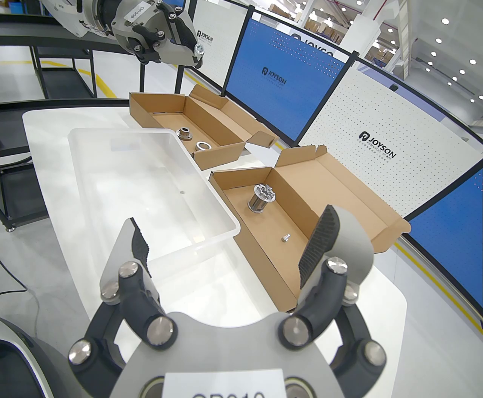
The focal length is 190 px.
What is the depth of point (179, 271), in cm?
30.5
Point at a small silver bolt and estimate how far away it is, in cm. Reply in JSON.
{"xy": [199, 48], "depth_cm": 21.4}
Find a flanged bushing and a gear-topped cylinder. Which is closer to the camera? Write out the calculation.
Flanged bushing: pixel (184, 133), depth ≈ 56.3 cm
Gear-topped cylinder: pixel (260, 198), depth ≈ 43.6 cm
Depths: 43.6 < 56.3
Closer: gear-topped cylinder
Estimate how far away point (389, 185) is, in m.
1.691
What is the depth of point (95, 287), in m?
0.243
